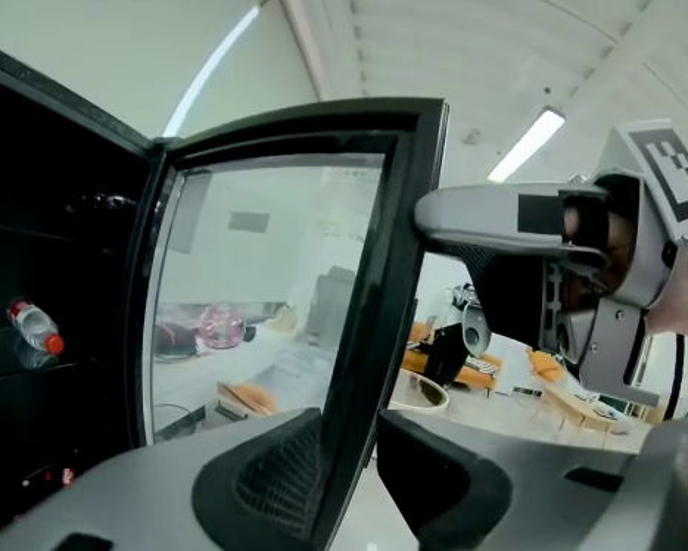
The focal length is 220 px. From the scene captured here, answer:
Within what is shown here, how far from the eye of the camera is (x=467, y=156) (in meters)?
2.507

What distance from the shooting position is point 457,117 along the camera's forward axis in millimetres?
1964

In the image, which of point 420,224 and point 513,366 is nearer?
point 420,224

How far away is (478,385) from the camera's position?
2.615 metres

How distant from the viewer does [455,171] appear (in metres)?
2.920

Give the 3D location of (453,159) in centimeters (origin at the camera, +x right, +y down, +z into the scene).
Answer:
(143.8, -157.7, 268.1)

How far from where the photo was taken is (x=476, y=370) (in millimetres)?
2558

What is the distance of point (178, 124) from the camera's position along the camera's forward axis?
2.500 feet

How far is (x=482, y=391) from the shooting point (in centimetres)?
271.1

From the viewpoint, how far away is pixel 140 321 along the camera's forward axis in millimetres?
269

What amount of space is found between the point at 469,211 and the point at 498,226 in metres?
0.015

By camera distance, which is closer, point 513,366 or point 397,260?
point 397,260

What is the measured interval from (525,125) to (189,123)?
272.6cm

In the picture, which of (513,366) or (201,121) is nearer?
(201,121)

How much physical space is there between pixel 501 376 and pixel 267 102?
435.2 cm

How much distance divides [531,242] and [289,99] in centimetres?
195.8

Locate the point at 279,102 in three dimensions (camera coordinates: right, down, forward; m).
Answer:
(-0.450, -1.226, 1.354)

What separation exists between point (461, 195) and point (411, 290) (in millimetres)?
55

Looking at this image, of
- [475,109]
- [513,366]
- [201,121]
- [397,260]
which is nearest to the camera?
[397,260]

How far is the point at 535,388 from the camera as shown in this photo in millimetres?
2765

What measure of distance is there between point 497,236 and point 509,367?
4.051 meters

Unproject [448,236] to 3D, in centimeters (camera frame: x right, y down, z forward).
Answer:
(5.1, -2.0, 10.4)

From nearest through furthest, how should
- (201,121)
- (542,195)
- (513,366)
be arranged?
(542,195), (201,121), (513,366)
